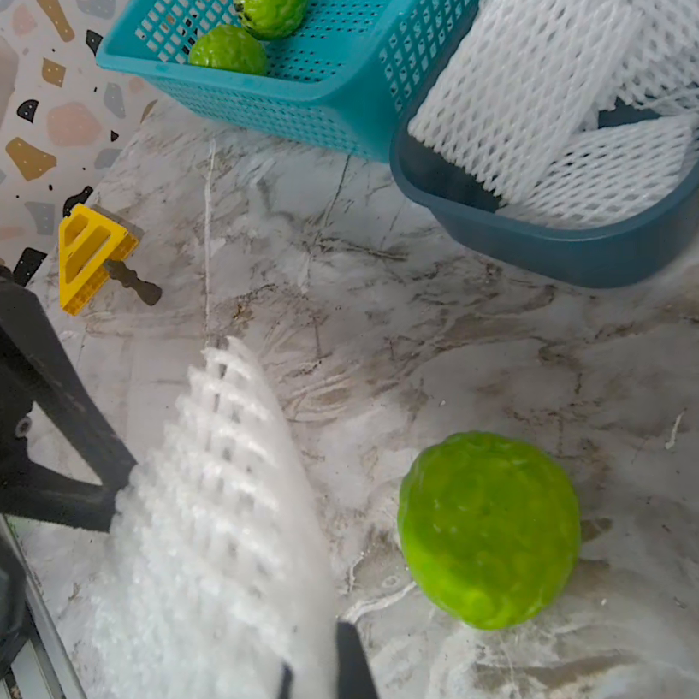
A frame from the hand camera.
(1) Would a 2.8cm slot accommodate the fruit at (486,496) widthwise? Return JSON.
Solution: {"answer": false}
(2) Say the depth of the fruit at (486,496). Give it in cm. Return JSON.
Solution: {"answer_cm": 22.0}
